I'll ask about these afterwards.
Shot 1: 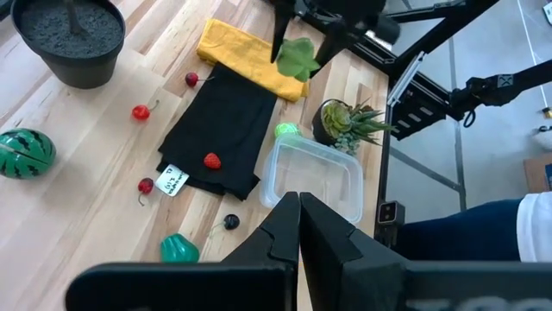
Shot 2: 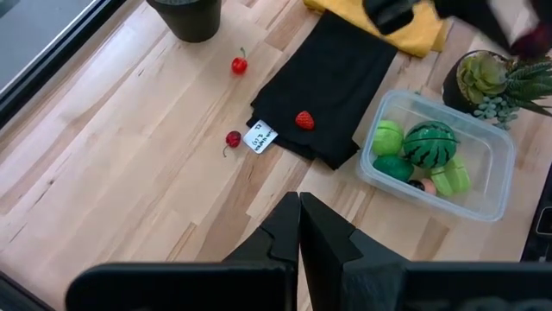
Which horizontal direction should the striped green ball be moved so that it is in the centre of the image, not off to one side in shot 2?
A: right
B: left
B
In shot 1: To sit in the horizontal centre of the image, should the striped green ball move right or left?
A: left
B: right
B
